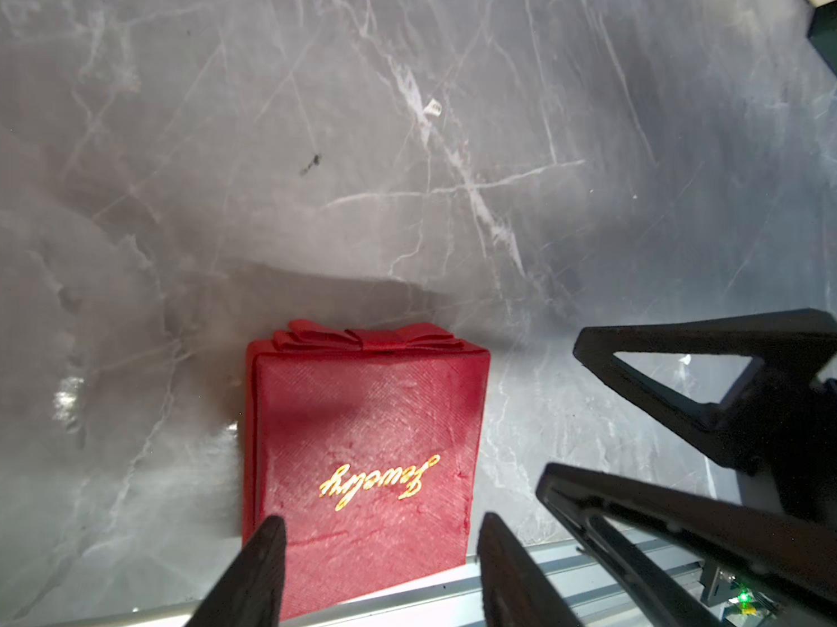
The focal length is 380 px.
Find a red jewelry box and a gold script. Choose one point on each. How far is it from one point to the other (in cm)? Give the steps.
Red jewelry box: pixel (364, 405), depth ≈ 12.1 cm
Gold script: pixel (394, 475), depth ≈ 13.1 cm
Gap in the image plane ≈ 2.7 cm
Depth gap = 13.1 - 12.1 = 1.0 cm
Distance = sqrt(gap in the image plane^2 + depth gap^2) = sqrt(2.7^2 + 1.0^2) = 2.9 cm
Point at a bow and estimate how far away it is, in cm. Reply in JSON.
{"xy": [304, 337], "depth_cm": 11.8}
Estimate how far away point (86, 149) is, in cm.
10.9
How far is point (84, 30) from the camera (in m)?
0.104
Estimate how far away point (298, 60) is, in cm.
12.8
